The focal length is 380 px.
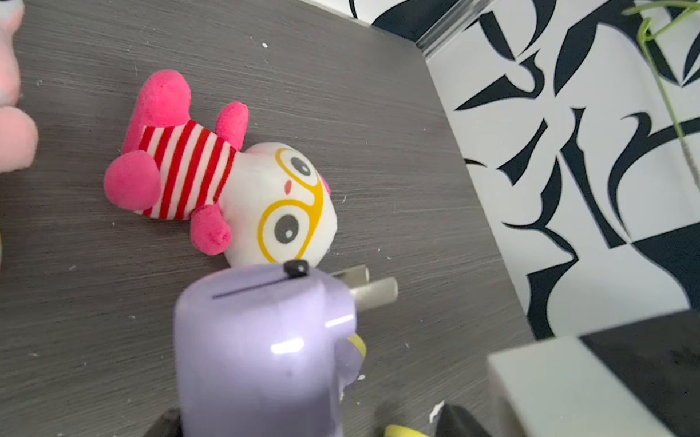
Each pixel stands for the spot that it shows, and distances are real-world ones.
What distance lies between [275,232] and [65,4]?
0.924 feet

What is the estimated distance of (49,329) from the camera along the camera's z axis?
23.5cm

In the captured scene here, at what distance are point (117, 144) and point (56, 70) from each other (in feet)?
0.248

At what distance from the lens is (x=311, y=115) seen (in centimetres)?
49.5

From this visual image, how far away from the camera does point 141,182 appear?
24.7cm

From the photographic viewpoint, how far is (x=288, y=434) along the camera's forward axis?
82mm

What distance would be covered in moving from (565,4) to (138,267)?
74.2 cm

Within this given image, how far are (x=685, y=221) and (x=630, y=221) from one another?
0.060 m

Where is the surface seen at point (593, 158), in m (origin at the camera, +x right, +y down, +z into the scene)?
(0.379, -0.090, 0.655)

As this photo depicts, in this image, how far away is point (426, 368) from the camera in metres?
0.461

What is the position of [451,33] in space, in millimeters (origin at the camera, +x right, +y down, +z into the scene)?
(199, -350, 799)

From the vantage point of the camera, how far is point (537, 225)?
0.718 meters

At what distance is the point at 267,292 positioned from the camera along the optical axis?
8.4 cm

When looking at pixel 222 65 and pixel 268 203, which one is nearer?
pixel 268 203

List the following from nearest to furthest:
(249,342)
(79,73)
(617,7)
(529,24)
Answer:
1. (249,342)
2. (79,73)
3. (617,7)
4. (529,24)

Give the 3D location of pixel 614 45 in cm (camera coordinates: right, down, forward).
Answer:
(39.6, -24.7, 63.0)

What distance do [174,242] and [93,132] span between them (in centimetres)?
11.0

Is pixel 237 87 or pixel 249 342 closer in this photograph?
pixel 249 342

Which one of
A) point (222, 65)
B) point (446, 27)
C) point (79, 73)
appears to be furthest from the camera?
point (446, 27)

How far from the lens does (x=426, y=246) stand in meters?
0.555

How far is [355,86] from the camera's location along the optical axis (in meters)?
0.590

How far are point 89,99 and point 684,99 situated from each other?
73.4 cm

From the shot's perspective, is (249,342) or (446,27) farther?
(446,27)
